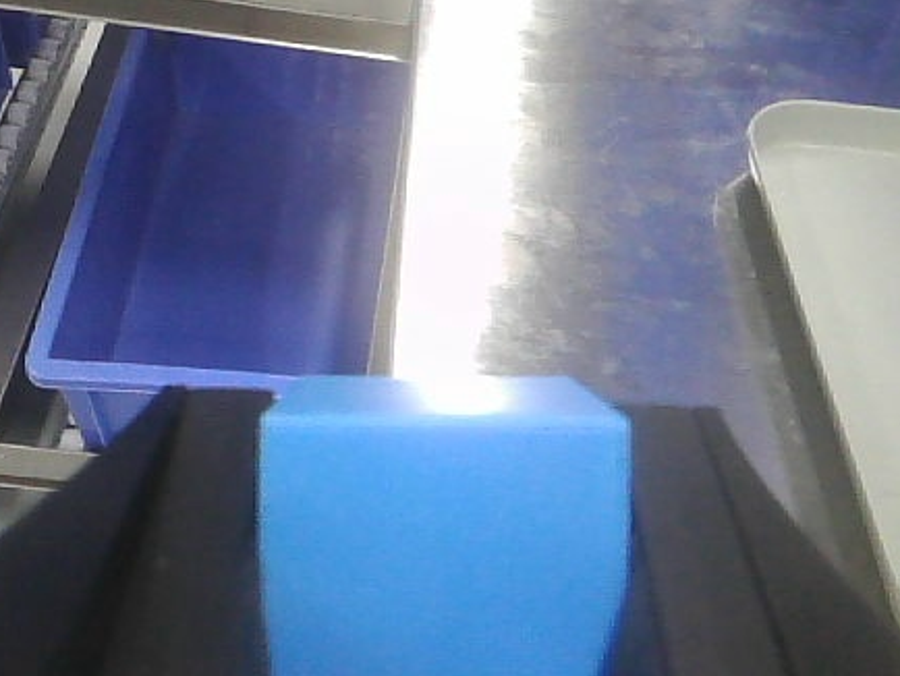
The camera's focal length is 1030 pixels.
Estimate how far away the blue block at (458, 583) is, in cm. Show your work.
True size ≈ 3.3 cm
Endpoints: (264, 583), (625, 583)
Size in the image = 625 − 264 = 361 px
Distance = focal length × true size / size in the image = 1030 × 3.3 / 361 = 9.4 cm
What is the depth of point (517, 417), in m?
0.091
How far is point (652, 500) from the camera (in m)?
0.098
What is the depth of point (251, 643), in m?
0.082
